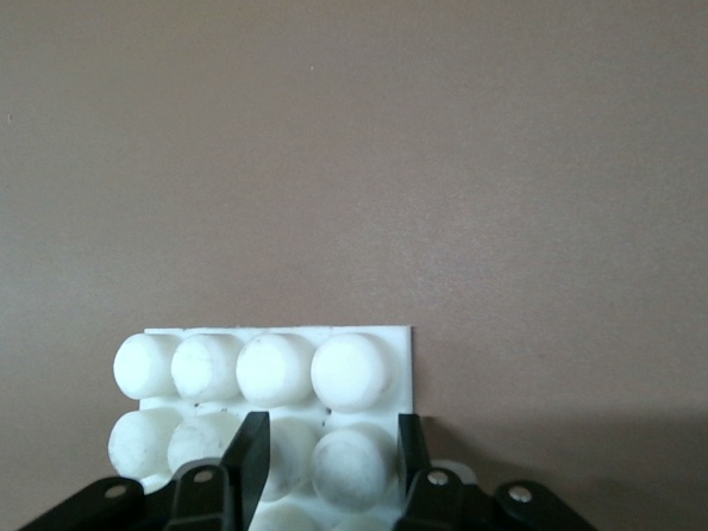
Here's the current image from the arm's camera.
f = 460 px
Question: Which one's further back, point (45,172) or point (700,453)?
Answer: Between point (45,172) and point (700,453), the greater distance from the camera belongs to point (45,172).

Question: Give me the range from the camera to point (100,451). A rough figure will do.
Answer: In this image, the depth of point (100,451) is roughly 23 cm.

Question: How far from the camera would you say point (586,255) is? A rough figure will do.
Answer: From the viewpoint of this photo, point (586,255) is 15 cm away.

Question: From this vantage point, how far off is point (403,420)? A rough figure will do.
Answer: The depth of point (403,420) is 15 cm.

Question: Does the camera see point (227,507) at a greater distance than point (611,398)? Answer yes or no.
Answer: no

